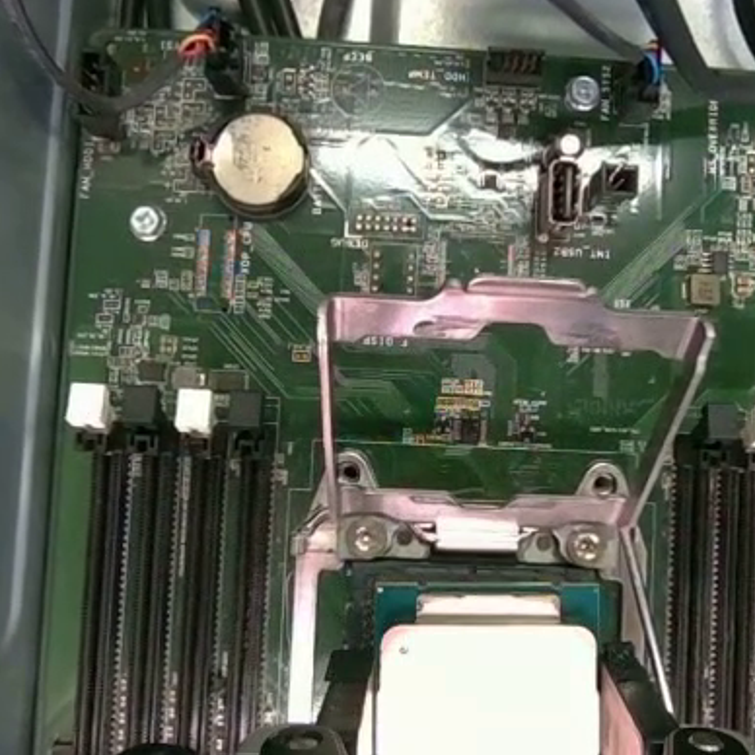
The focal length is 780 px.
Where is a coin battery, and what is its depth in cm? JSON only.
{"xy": [255, 156], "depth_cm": 16.4}
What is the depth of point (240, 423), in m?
0.149
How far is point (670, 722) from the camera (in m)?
0.119
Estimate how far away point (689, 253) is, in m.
0.174
